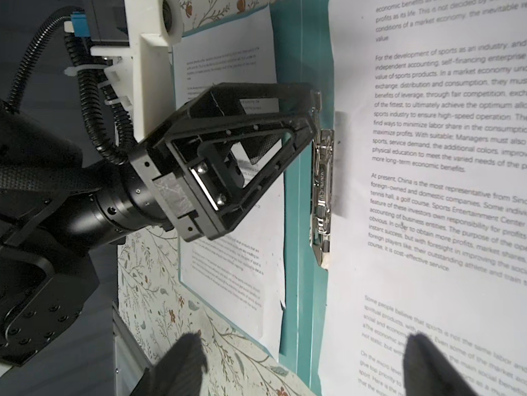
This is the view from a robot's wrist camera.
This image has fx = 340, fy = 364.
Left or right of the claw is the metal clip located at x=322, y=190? Right.
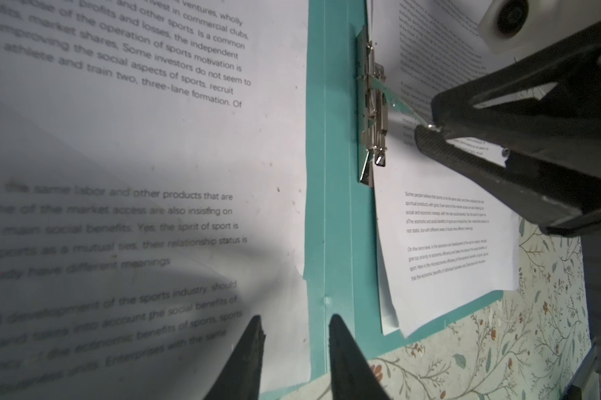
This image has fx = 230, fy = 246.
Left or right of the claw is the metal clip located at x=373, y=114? Right.
